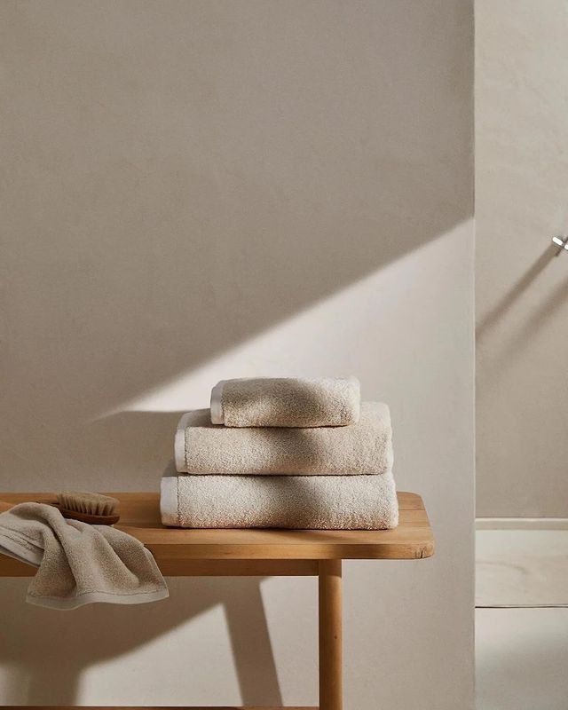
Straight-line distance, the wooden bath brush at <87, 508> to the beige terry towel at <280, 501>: 1.0 ft.
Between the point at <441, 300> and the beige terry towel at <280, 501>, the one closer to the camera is the beige terry towel at <280, 501>.
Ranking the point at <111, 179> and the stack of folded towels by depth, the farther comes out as the point at <111, 179>.
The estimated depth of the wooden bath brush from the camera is 7.0 ft.
